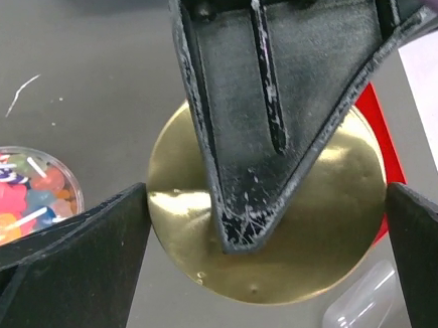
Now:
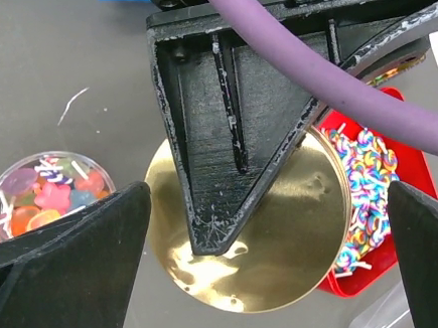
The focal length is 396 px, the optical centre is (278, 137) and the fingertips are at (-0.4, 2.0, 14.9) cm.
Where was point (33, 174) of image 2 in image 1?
out of view
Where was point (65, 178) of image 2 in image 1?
[20, 177]
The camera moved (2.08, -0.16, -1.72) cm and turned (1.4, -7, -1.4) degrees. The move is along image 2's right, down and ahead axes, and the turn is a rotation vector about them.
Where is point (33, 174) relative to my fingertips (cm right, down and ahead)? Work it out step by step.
Match in image 1: out of view, so can't triangulate
Depth by eye ≈ 28.2 cm
Right of the camera ≈ -17.7 cm
Down from the camera ≈ 2.7 cm
From the fingertips = (right, down, depth) − fingertips = (-17.7, 2.7, 28.2) − (-0.4, 2.0, 14.9) = (-17.3, 0.7, 13.3) cm
Between the fingers? no
